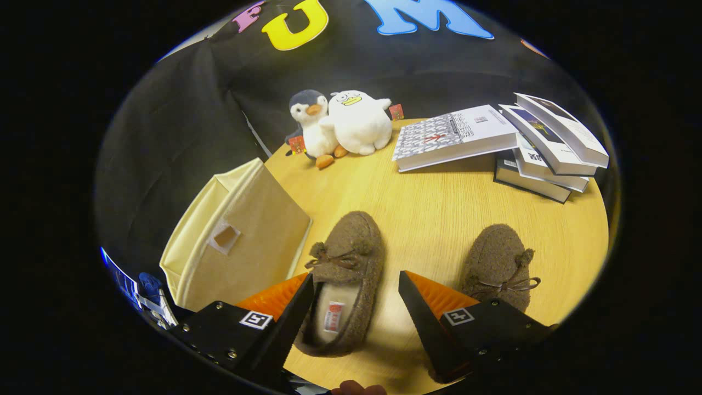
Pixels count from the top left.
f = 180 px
Query: Do you think the beige fabric storage box located at (247, 236) or the wooden table located at (439, 219) is closer to the camera? Answer in a sentence.
Result: Looking at the beige fabric storage box located at (247, 236) and the wooden table located at (439, 219), what sits nearer the lens is the beige fabric storage box.
Query: How far does the camera sit from the white duck located at (356, 120)? Answer in a sentence.
Result: From where the picture was taken, the white duck located at (356, 120) is about 366 mm away.
Query: is the spot at pixel (403, 121) closer than 270 mm to the camera
(Y/N)
Result: N
